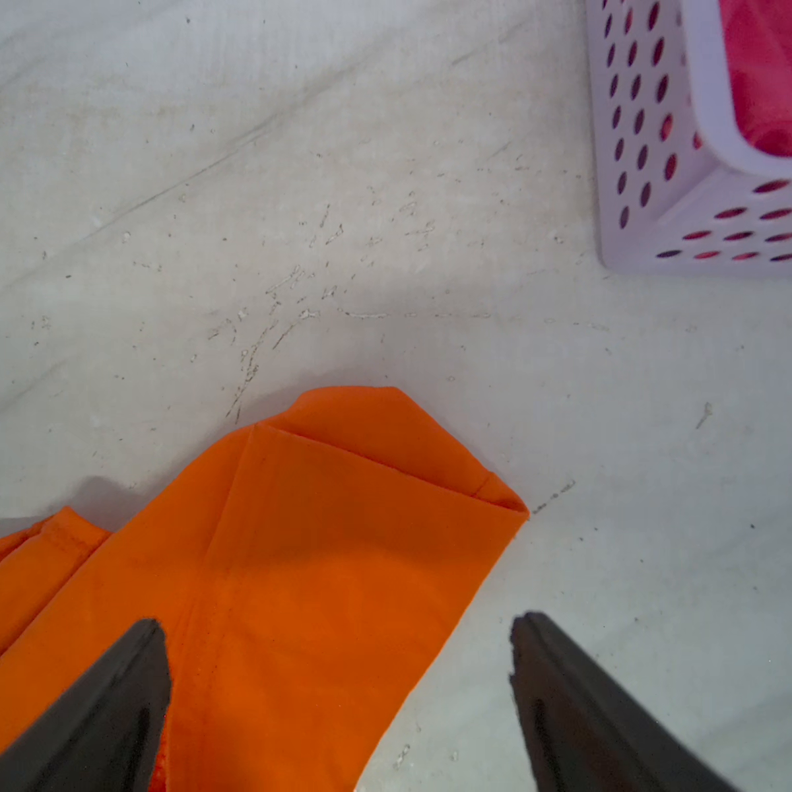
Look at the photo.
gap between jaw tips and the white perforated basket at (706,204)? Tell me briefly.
approx 167 millimeters
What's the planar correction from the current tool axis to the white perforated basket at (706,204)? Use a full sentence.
The gripper should go 119 millimeters to the right and 73 millimeters up.
